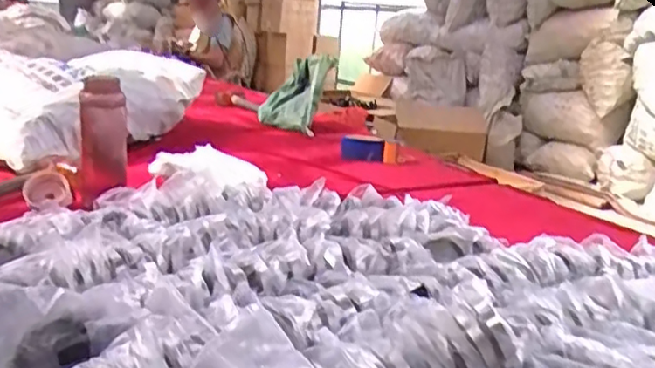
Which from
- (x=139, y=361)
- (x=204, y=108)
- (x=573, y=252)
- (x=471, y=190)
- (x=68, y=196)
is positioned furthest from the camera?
(x=204, y=108)

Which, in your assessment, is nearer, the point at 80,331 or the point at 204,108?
the point at 80,331

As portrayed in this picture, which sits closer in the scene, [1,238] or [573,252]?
[1,238]

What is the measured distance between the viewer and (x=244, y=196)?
3.366ft

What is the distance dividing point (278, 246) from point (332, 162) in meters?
0.749

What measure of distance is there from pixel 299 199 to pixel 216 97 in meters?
1.280

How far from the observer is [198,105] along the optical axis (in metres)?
2.241

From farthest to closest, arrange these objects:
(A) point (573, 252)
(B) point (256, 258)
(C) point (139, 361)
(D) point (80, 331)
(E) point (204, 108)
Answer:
(E) point (204, 108) → (A) point (573, 252) → (B) point (256, 258) → (D) point (80, 331) → (C) point (139, 361)

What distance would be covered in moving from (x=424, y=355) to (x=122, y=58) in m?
1.377

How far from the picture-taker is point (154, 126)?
5.262ft

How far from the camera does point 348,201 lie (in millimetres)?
1057

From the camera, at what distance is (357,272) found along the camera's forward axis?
77.2 centimetres

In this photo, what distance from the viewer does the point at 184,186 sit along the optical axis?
0.993 metres

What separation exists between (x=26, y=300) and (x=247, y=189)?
491mm

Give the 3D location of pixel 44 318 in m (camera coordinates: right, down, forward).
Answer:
(-0.263, 0.125, 0.585)

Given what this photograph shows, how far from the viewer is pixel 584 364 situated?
585mm

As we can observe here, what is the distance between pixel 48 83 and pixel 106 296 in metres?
0.934

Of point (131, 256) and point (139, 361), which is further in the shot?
point (131, 256)

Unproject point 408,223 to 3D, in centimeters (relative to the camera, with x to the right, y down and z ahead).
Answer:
(12.0, 5.9, 93.4)

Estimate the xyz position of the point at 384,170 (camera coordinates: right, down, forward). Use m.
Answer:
(0.148, -0.035, 1.630)

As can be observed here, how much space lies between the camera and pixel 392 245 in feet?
2.751

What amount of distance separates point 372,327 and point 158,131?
1179 millimetres

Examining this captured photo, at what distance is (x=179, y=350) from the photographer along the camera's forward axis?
0.565 meters
